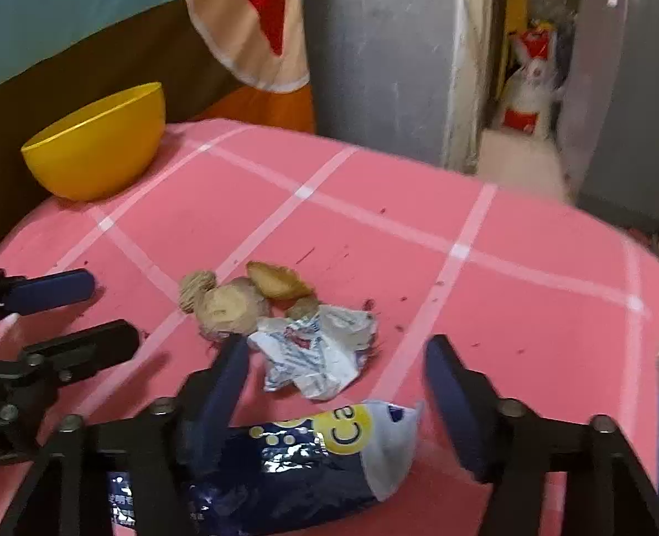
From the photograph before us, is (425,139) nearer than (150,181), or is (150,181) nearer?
(150,181)

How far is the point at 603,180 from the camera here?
2.413 feet

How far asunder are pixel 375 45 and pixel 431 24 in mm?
109

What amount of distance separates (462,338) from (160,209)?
20.3 centimetres

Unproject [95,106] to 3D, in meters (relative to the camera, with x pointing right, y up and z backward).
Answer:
(-0.236, 0.158, -0.252)

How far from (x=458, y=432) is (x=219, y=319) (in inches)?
4.17

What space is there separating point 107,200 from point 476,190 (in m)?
0.272

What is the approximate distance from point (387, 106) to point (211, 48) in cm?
36.2

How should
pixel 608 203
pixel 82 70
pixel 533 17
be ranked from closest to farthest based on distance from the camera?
pixel 82 70 → pixel 608 203 → pixel 533 17

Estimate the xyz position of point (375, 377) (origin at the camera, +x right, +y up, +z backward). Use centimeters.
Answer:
(1.9, -4.6, -13.6)

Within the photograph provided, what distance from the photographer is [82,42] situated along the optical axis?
195mm

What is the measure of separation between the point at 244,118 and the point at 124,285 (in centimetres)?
32.6

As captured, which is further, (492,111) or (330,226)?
(492,111)

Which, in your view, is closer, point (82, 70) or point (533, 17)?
point (82, 70)

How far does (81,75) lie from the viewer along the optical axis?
218 millimetres

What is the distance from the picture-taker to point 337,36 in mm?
511

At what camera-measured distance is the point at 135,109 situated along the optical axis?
0.650 ft

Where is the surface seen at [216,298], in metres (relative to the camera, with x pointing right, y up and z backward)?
(-0.052, -0.014, -0.150)

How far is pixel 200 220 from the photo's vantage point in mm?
206

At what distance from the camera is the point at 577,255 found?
6.09 inches

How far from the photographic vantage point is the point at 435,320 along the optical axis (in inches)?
5.93

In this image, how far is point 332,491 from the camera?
0.318 feet

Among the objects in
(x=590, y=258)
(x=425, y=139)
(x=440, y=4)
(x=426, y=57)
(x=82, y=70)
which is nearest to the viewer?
(x=590, y=258)
